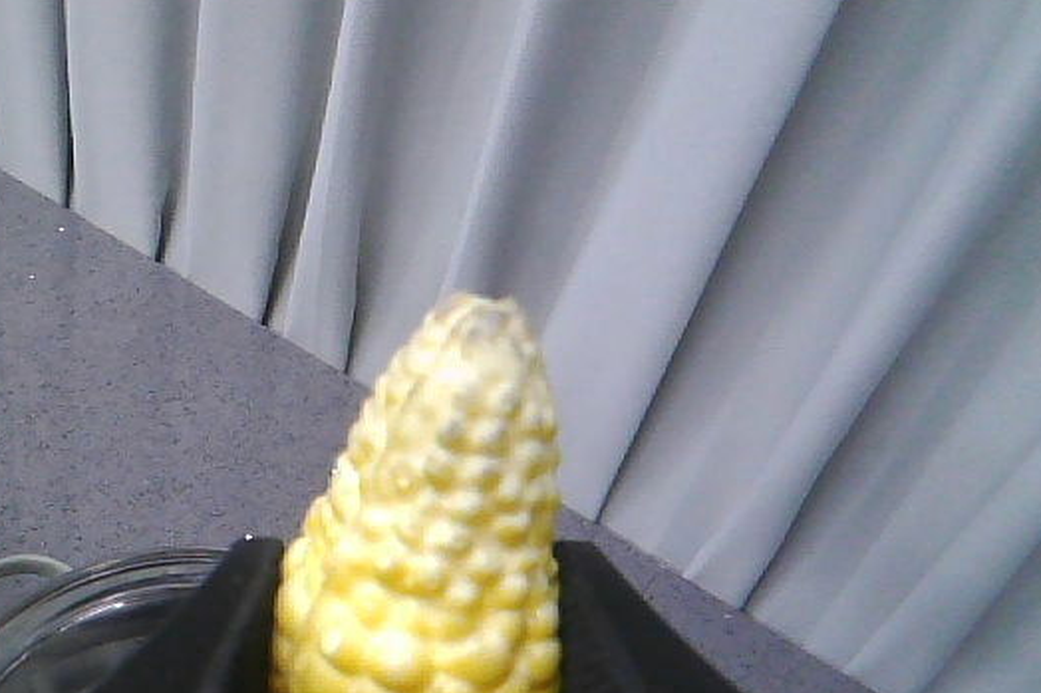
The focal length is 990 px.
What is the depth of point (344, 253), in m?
0.765
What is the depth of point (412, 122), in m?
0.706
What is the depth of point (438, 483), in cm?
10.0
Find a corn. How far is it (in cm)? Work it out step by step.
Pixel: (416, 652)
Endpoints: (283, 583), (555, 589)
Apparent span = sqrt((555 - 283)^2 + (589 - 583)^2) = 272 px
Physical span: about 2.9 cm
Distance from the camera = focal length * physical span / apparent span = 990 * 2.9 / 272 = 10.6 cm
